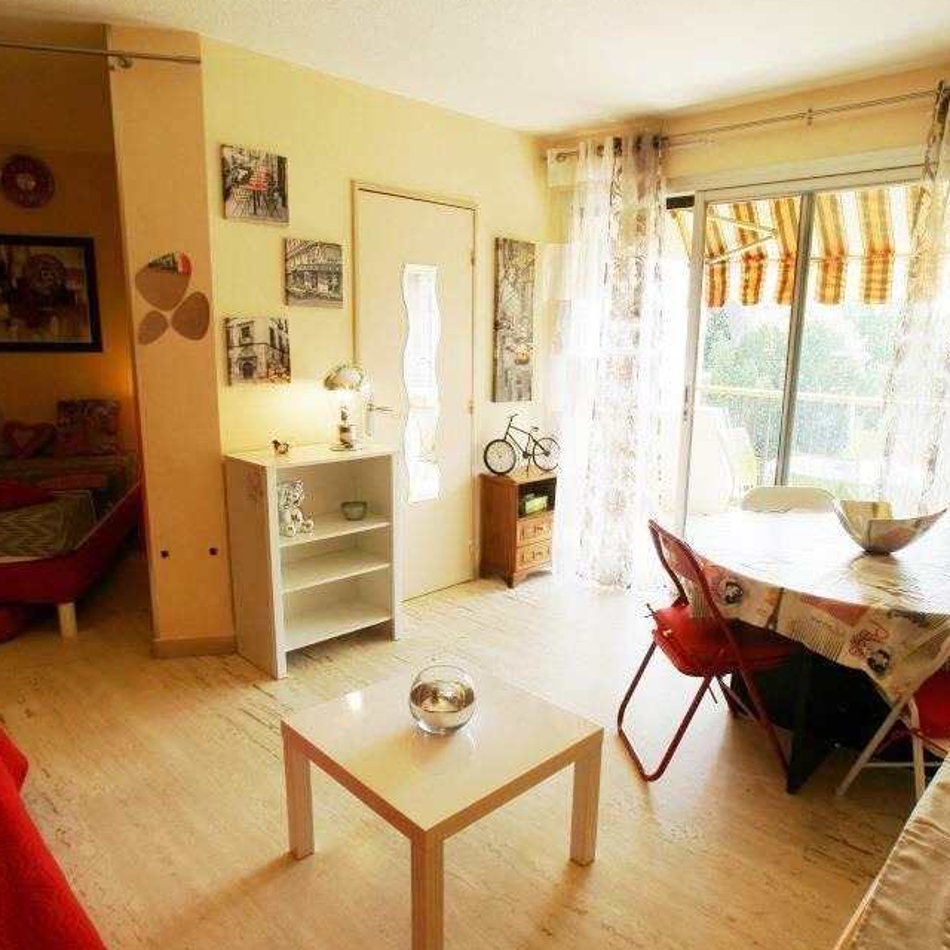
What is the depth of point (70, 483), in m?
4.07
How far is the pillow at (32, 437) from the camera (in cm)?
449.7
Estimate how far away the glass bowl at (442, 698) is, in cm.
169.5
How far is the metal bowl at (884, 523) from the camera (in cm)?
201.5
